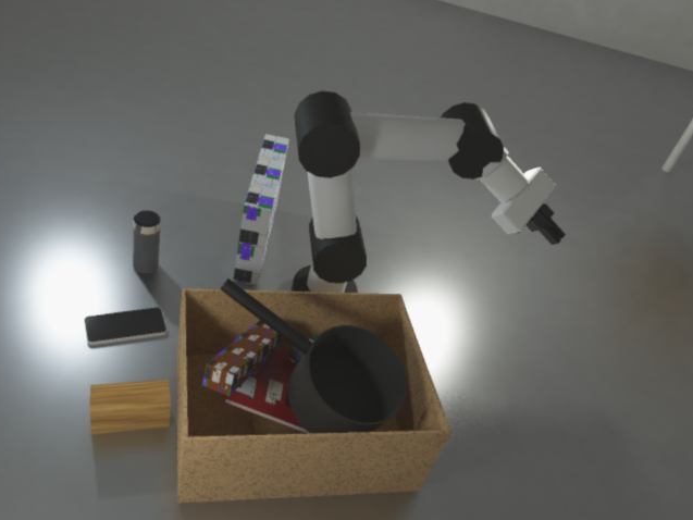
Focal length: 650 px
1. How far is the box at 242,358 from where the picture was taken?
100.3 cm
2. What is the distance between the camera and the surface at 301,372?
101.6 cm
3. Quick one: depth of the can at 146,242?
129.0 cm
